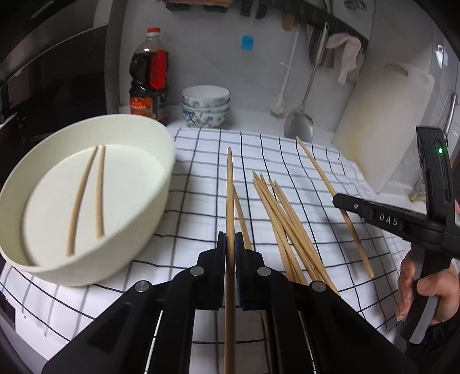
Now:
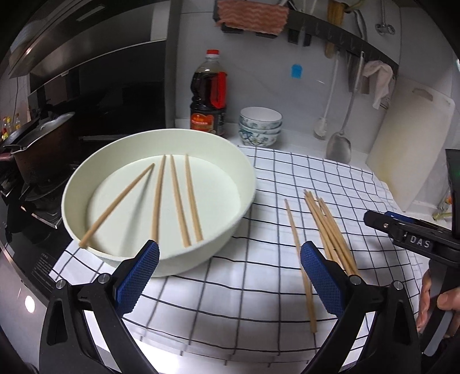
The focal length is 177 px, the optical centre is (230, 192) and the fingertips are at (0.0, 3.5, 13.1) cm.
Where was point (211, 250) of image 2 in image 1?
[126, 253]
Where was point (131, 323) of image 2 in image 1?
[61, 337]
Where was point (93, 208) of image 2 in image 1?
[26, 215]
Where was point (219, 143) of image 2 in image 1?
[147, 125]
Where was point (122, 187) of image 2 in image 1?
[52, 187]
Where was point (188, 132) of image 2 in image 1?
[118, 117]
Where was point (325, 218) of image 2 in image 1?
[278, 205]
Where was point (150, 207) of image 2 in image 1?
[71, 207]
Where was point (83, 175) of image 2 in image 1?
[16, 181]
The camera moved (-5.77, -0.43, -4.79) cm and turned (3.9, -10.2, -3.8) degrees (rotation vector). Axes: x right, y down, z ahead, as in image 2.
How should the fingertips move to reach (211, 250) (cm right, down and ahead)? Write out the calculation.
Same point in image 1: (126, 253)
Lens distortion: too large to triangulate
Depth by eye ≈ 17.7 cm
Right of the camera ≈ -1.9 cm
Down from the camera ≈ 6.1 cm
From the fingertips = (right, down, depth) − fingertips = (-1.9, 6.1, 17.7) − (0.0, 3.5, 13.1) = (-1.9, 2.6, 4.6) cm
Between the fingers? no
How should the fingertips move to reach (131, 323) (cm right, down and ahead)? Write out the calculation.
Same point in image 1: (61, 337)
Lens distortion: too large to triangulate
Depth by eye ≈ 12.7 cm
Right of the camera ≈ -10.5 cm
Down from the camera ≈ 14.0 cm
From the fingertips = (right, down, depth) − fingertips = (-10.5, 14.0, 12.7) − (0.0, 3.5, 13.1) = (-10.5, 10.5, -0.4) cm
Between the fingers? no
